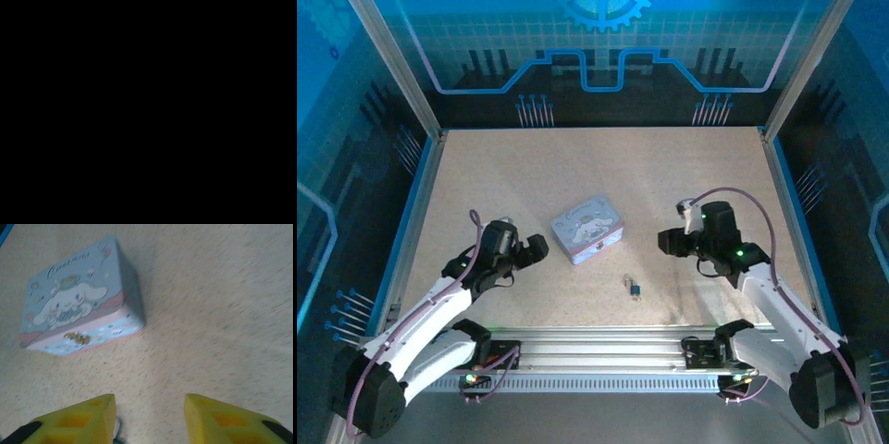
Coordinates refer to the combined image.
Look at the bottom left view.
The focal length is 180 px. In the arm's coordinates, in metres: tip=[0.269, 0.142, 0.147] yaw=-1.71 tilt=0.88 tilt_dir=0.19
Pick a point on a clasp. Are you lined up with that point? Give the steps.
Clasp: at (77, 338)
Spot straight below the gripper: (192, 403)
Error right in the picture ~ -0.140 m
Error up in the picture ~ 0.082 m
Picture right, in the arm's axes = (cos(yaw), sin(yaw)) = (cos(-1.71), sin(-1.71)) = (-0.139, -0.990)
Picture up, in the arm's axes = (-sin(yaw), cos(yaw)) = (0.990, -0.139)
Move = error right * picture right + error up * picture up = -0.140 * (-0.139, -0.990) + 0.082 * (0.990, -0.139) = (0.101, 0.127) m
New position = tip + move = (0.269, 0.142) + (0.101, 0.127) = (0.370, 0.269) m
Distance to move = sqrt(0.101**2 + 0.127**2) = 0.162 m
Lined up (within 0.02 m)? 0.162 >= 0.02, so no
